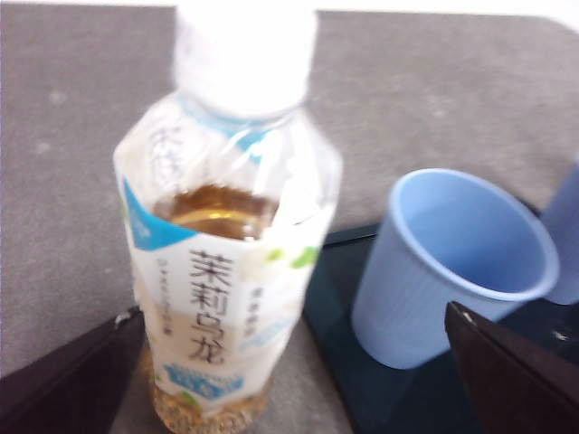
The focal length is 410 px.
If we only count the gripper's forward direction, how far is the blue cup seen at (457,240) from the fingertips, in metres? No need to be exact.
0.13
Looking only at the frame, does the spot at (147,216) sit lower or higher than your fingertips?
higher
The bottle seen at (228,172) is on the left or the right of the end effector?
left
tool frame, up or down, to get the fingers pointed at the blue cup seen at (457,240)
down
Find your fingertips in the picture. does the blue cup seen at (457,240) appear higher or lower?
higher
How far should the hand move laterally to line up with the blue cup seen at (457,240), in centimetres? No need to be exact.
right: 10
